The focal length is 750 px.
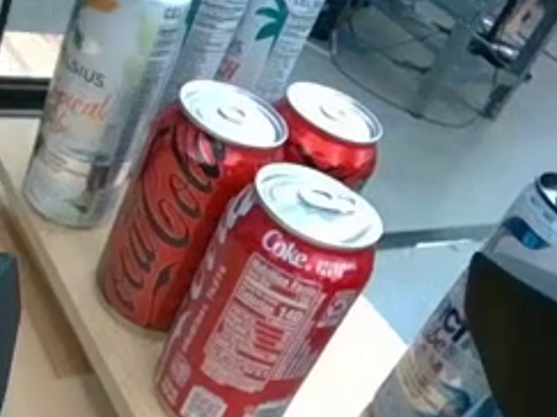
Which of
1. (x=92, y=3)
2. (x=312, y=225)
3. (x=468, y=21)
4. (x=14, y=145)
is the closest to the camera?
(x=312, y=225)

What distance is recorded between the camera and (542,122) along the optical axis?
3932mm

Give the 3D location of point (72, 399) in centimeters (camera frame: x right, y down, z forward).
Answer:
(-10.9, 10.1, 38.9)

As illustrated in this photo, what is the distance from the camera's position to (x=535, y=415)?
9.6 cm

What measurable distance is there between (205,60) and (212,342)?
0.20 meters

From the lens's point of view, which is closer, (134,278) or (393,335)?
(134,278)

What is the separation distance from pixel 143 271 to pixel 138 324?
0.03m

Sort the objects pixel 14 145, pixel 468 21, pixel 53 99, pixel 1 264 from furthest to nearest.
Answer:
1. pixel 468 21
2. pixel 14 145
3. pixel 53 99
4. pixel 1 264

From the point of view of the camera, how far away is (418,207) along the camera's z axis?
8.627ft

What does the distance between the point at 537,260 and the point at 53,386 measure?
246mm

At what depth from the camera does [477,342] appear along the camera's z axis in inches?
4.31

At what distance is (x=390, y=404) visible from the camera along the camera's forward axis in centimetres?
39.7

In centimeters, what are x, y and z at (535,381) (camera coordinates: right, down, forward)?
(3.1, 2.1, 9.6)

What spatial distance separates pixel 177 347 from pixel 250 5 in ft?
0.75

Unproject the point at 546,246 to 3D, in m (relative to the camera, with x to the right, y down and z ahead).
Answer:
(0.110, 0.015, 0.327)

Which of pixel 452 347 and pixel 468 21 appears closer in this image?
pixel 452 347

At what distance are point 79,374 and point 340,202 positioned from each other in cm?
18.6

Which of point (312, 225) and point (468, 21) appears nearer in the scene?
point (312, 225)

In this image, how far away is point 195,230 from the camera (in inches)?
13.53

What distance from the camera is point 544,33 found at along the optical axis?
11.286ft

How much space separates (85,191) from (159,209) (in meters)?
0.09

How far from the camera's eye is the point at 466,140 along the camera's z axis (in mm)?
3317

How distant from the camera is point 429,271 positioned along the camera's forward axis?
91.07 inches
